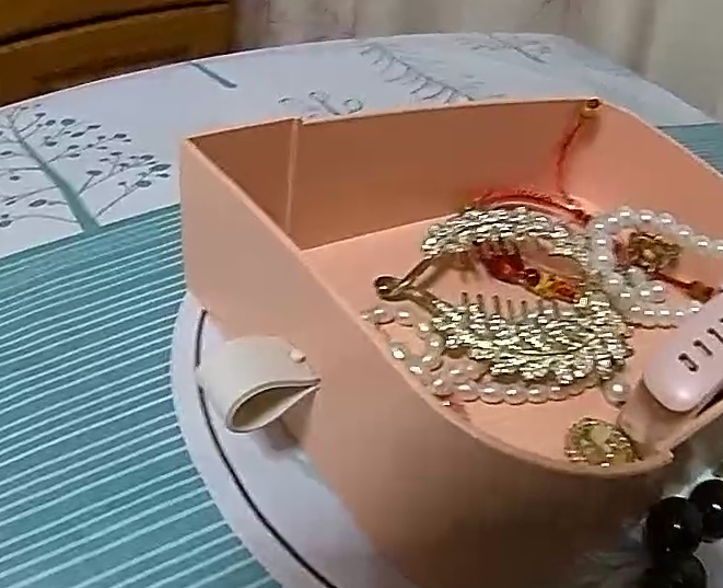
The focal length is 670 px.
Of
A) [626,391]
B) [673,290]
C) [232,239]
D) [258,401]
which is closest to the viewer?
[258,401]

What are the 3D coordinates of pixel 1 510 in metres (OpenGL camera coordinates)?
(-0.081, -0.046, -0.130)

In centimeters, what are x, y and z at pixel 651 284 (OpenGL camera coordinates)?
(10.4, 0.8, -22.9)

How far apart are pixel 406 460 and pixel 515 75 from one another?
13.39 inches

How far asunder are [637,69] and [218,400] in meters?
0.519

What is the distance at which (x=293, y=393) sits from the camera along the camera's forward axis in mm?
139

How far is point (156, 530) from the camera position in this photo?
13.4 cm

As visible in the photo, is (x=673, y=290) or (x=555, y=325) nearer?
(x=555, y=325)

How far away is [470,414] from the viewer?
6.74 inches

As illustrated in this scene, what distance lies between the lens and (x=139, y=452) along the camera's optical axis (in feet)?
0.489

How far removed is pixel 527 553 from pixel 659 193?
0.178 metres

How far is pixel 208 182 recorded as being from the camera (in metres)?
0.158

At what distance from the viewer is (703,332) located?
13.9 cm

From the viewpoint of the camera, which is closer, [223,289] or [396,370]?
[396,370]

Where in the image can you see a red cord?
(569, 160)

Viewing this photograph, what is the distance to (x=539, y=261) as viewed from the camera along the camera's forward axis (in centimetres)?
21.2

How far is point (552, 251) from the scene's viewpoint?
21.0 centimetres

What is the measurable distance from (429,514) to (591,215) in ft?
0.591
